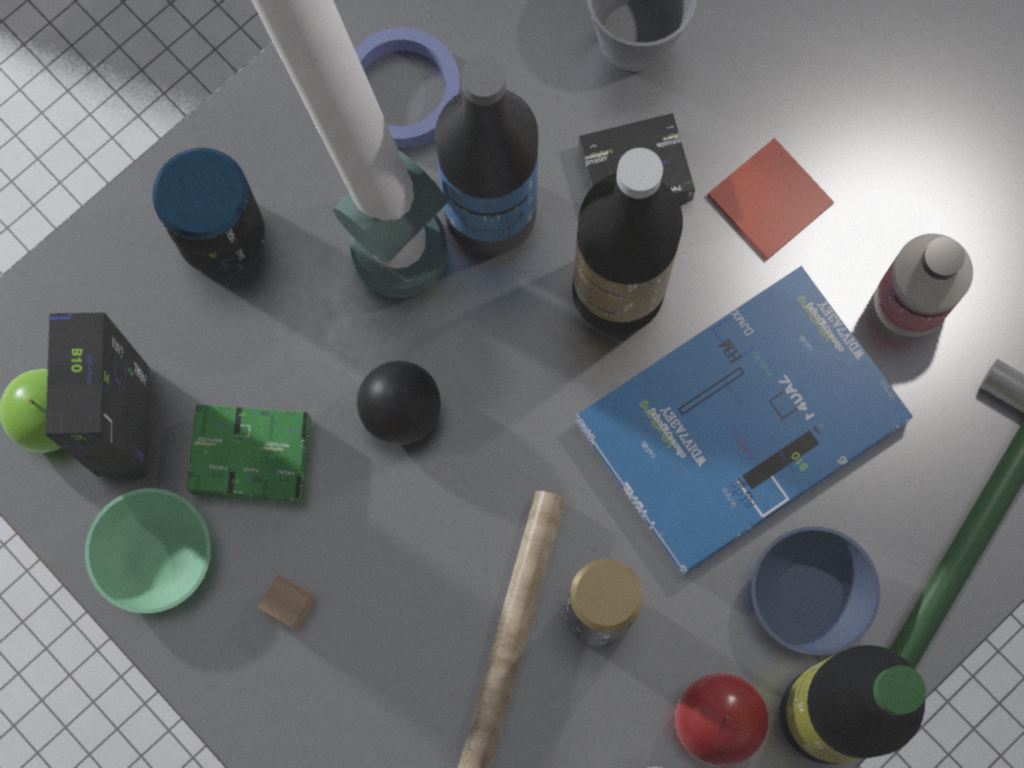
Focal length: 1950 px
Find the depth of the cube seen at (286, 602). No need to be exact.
The camera's distance to the cube seen at (286, 602) comes out to 5 feet.
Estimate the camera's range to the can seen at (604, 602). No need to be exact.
The camera's distance to the can seen at (604, 602) comes out to 5 feet.
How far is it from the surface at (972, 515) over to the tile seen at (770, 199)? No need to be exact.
The surface at (972, 515) and the tile seen at (770, 199) are 1 foot apart.
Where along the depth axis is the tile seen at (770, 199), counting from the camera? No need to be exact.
The camera's distance to the tile seen at (770, 199) comes out to 5 feet.
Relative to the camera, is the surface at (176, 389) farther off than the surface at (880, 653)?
Yep
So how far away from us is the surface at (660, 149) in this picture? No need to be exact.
Seen from the camera, the surface at (660, 149) lies at a depth of 5 feet.
